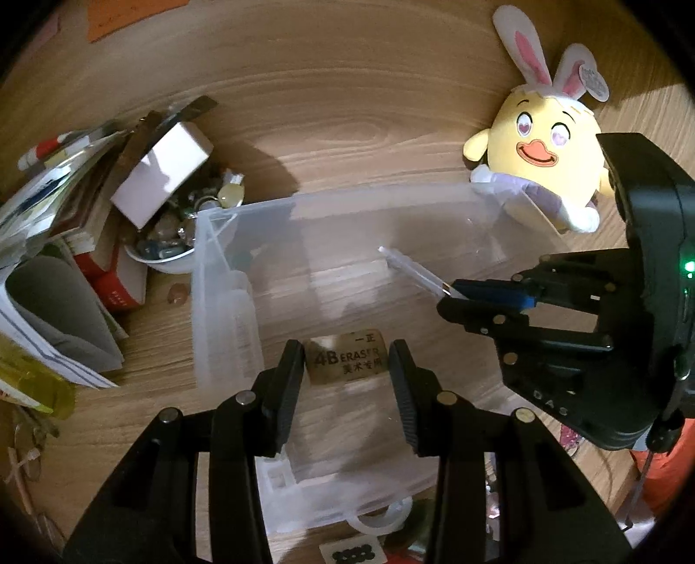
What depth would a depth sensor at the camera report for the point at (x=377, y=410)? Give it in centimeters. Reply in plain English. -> Maybe 15.8 centimetres.
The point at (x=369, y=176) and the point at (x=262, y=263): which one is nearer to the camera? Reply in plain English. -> Closer: the point at (x=262, y=263)
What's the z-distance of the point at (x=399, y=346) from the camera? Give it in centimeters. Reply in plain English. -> It's about 11.2 centimetres away.
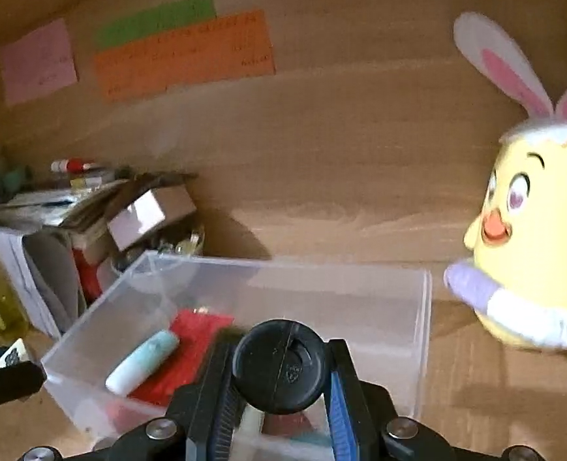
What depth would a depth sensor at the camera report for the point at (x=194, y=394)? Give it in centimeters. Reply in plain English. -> Maybe 9.2 centimetres.
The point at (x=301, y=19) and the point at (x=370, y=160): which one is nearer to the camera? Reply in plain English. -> Closer: the point at (x=301, y=19)
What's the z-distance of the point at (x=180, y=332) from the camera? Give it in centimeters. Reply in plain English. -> It's about 33.2 centimetres away.
